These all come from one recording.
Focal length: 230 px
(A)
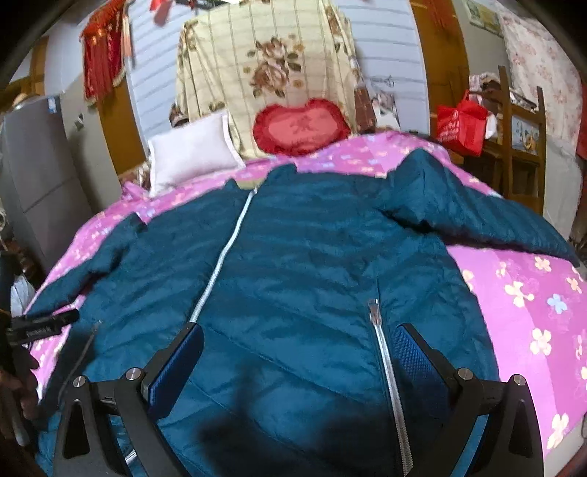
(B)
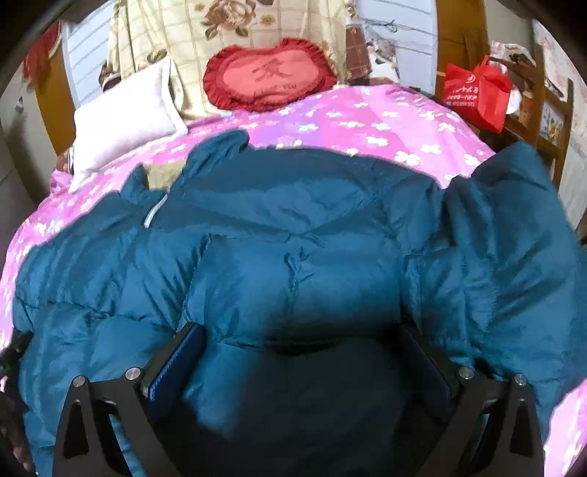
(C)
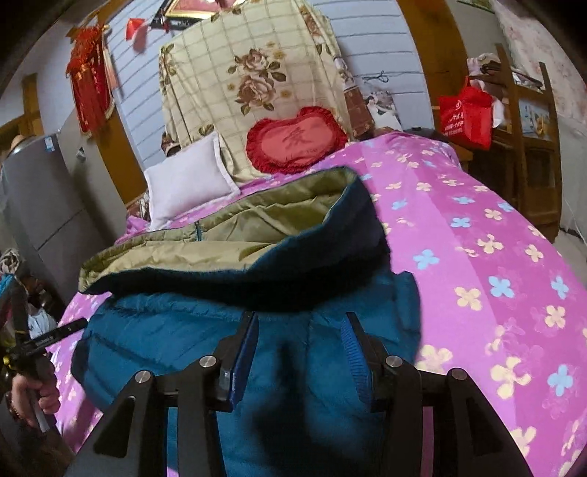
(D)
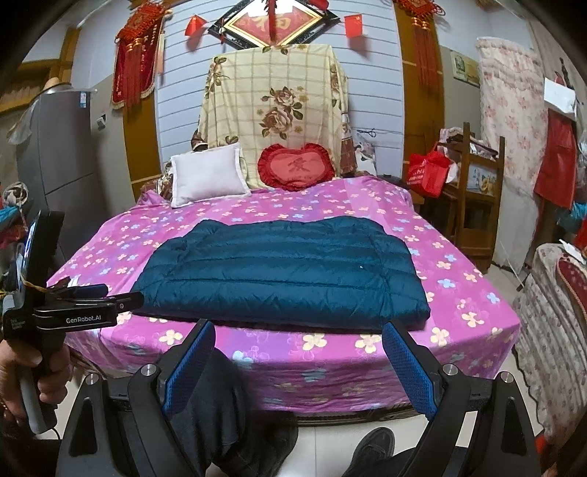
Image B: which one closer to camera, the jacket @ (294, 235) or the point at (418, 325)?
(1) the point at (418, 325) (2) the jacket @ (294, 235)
(1) the point at (418, 325)
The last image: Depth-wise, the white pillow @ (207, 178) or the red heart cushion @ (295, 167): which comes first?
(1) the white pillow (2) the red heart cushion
(1) the white pillow
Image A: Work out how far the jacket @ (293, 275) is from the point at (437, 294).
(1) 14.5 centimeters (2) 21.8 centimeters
(1) 14.5 centimeters
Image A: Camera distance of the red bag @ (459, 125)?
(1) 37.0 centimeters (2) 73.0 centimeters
(2) 73.0 centimeters
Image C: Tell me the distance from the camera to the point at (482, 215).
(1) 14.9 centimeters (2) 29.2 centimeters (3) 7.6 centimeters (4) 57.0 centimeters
(2) 29.2 centimeters
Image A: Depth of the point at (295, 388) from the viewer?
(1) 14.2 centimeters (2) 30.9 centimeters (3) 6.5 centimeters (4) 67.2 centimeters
(1) 14.2 centimeters
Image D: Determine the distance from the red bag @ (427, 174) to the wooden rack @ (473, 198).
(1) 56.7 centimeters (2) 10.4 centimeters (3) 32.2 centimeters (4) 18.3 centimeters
(3) 32.2 centimeters
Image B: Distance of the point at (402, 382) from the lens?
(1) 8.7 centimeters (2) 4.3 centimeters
(1) 8.7 centimeters
